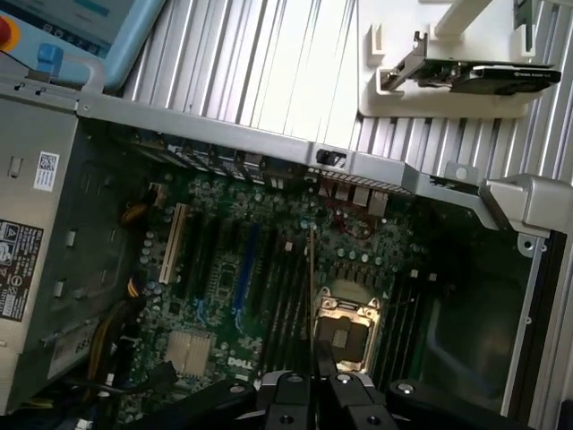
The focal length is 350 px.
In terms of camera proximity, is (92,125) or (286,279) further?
(286,279)

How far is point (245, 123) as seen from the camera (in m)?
0.402

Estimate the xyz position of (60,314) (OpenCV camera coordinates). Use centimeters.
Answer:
(-17.5, 7.4, 27.0)

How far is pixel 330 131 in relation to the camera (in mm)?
408

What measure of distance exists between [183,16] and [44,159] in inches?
10.31

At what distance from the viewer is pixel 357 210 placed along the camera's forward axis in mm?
388

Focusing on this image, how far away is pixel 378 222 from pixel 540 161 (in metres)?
0.213

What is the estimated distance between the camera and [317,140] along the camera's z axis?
0.407m

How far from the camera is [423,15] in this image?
0.405m

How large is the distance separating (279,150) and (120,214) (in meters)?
0.185

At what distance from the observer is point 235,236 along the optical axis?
1.261 feet

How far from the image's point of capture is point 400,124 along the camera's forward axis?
0.412m

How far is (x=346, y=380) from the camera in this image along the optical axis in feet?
0.357

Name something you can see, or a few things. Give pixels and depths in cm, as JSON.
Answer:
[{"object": "ribbed metal worktop", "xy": [269, 63], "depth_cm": 40.7}, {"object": "expansion card", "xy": [483, 75], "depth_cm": 33.0}, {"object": "white tray", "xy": [394, 99], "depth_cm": 38.3}, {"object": "CPU socket", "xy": [345, 327], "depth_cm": 38.3}]

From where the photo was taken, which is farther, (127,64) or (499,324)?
(127,64)

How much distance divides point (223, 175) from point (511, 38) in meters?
0.366

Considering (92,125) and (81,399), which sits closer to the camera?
(92,125)

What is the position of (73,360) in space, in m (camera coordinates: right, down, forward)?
(-0.189, 0.126, 0.311)
